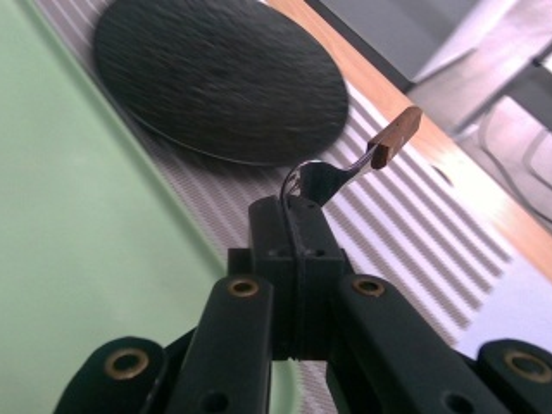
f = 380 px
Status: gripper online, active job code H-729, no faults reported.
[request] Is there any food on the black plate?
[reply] No, it's empty.
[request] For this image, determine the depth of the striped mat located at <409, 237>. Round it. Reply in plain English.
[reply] The striped mat located at <409, 237> appears at a camera distance of 29 centimeters.
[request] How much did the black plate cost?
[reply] Can't tell from the photo.
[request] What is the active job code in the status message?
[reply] The active job code is H-729.
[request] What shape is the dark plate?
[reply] The dark plate is round.
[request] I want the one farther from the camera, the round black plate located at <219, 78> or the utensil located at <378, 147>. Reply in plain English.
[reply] Ranking the round black plate located at <219, 78> and the utensil located at <378, 147> by depth, the farther comes out as the round black plate.
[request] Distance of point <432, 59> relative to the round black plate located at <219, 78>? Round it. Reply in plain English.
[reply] From the round black plate located at <219, 78> to point <432, 59> it is 152 centimeters.
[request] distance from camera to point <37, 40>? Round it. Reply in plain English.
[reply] From the viewpoint of this photo, point <37, 40> is 25 centimeters away.
